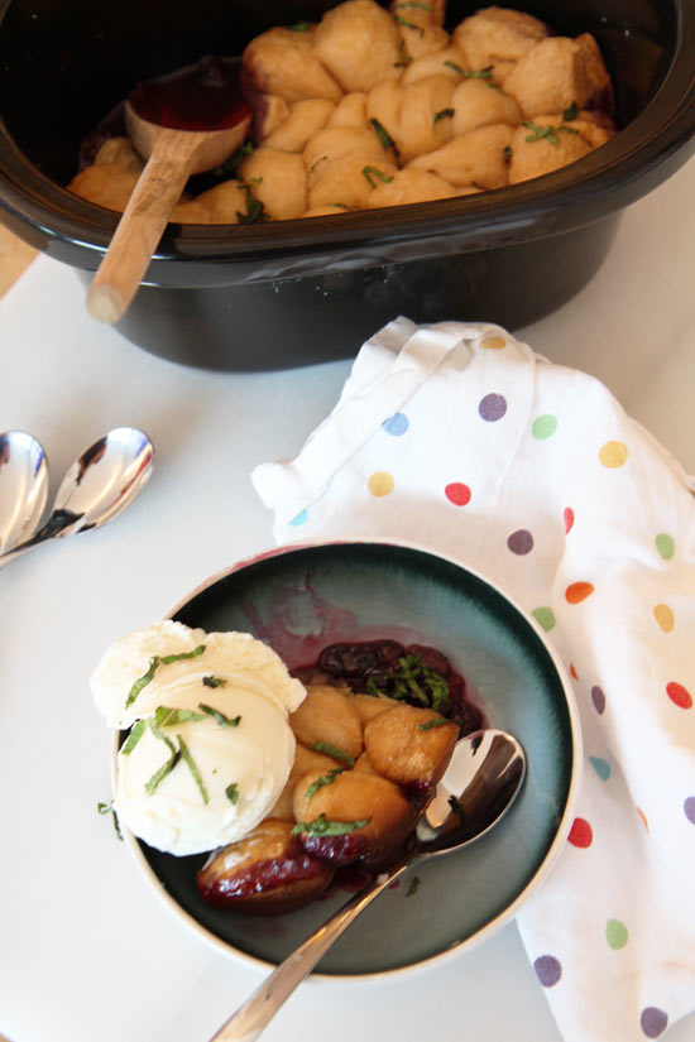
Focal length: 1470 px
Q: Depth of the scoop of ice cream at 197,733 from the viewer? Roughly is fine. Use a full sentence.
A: The scoop of ice cream at 197,733 has a depth from the camera of 57 centimetres.
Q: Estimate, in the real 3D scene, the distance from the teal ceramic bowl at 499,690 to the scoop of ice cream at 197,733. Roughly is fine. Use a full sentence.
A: distance from the teal ceramic bowl at 499,690 to the scoop of ice cream at 197,733 is roughly 13 centimetres
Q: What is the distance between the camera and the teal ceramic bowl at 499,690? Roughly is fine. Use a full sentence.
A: The teal ceramic bowl at 499,690 has a depth from the camera of 62 centimetres.
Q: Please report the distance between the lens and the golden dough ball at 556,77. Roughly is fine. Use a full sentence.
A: The camera's distance to the golden dough ball at 556,77 comes out to 75 centimetres.
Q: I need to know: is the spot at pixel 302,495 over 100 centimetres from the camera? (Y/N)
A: N
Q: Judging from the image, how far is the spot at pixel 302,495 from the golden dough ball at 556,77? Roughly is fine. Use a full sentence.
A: The spot at pixel 302,495 and the golden dough ball at 556,77 sit about 25 centimetres from each other.
